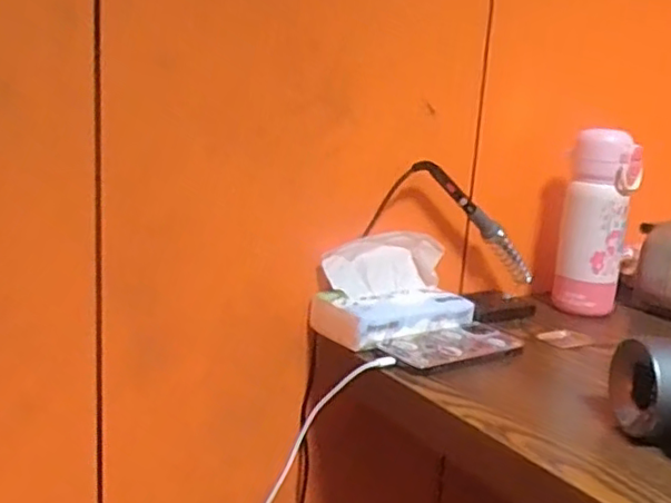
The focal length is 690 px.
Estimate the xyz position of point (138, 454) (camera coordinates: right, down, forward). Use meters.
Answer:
(-0.174, 0.180, 0.613)

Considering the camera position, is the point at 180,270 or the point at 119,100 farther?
the point at 180,270

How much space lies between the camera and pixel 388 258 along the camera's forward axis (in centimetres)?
69.2

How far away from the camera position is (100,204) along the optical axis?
1.745ft

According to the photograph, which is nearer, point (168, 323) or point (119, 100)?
point (119, 100)

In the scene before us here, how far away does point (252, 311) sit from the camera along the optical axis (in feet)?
2.132

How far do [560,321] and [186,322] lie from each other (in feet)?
1.425

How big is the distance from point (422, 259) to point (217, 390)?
24.3 centimetres

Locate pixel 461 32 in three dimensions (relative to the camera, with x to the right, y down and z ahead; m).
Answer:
(0.128, -0.223, 0.706)

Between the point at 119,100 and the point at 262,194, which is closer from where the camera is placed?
the point at 119,100

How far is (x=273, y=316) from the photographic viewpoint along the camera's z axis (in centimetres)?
66.7

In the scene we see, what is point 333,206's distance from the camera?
2.200 feet

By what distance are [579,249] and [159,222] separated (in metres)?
0.473

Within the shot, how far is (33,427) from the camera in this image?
24.35 inches

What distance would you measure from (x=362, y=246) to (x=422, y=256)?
68 mm

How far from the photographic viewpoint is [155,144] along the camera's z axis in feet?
1.791

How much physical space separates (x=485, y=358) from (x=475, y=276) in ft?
0.626

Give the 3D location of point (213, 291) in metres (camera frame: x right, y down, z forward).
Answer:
(-0.109, 0.035, 0.618)

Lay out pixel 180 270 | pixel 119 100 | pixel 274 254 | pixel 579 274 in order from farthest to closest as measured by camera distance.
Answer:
pixel 579 274 > pixel 274 254 > pixel 180 270 > pixel 119 100

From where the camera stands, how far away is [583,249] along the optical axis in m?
0.780

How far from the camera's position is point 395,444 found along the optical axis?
2.602ft

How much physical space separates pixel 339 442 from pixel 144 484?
8.47 inches

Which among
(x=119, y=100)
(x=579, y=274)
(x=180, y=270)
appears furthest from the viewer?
(x=579, y=274)
